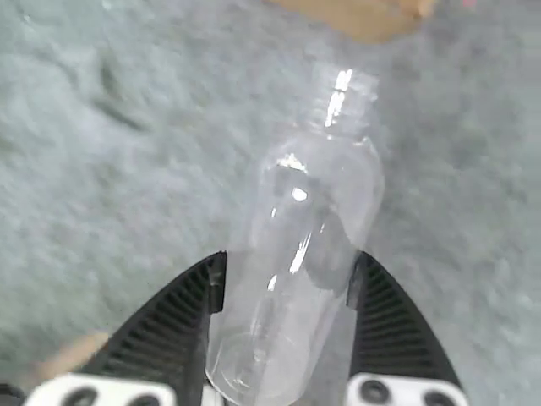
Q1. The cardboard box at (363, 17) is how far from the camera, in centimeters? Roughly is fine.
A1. 18 centimeters

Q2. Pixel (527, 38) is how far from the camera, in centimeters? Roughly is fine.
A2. 19 centimeters

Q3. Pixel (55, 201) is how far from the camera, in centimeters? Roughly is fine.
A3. 19 centimeters

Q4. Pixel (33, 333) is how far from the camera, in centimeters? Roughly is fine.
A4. 20 centimeters

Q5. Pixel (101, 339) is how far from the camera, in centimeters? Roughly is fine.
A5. 21 centimeters

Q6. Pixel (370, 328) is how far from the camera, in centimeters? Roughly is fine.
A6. 10 centimeters

